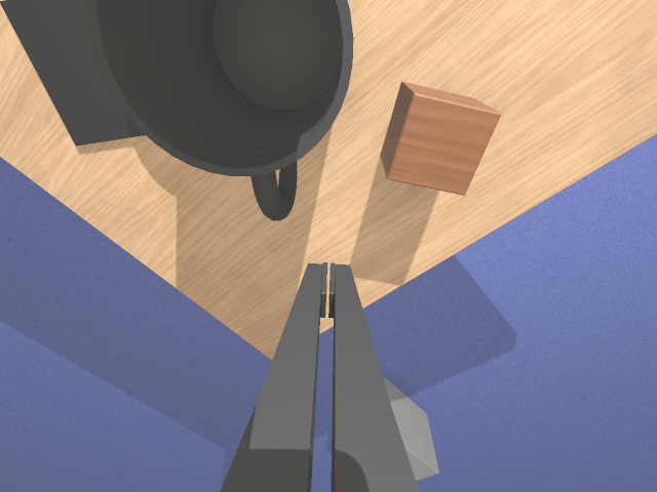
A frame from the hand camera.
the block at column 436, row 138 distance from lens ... 0.174 m.
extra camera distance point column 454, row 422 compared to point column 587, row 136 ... 1.448 m.
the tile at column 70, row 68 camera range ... 0.200 m.
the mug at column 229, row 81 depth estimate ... 0.197 m.
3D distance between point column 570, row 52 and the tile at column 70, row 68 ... 0.278 m.
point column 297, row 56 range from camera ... 0.192 m.
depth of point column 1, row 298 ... 1.351 m.
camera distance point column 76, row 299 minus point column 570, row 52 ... 1.150 m.
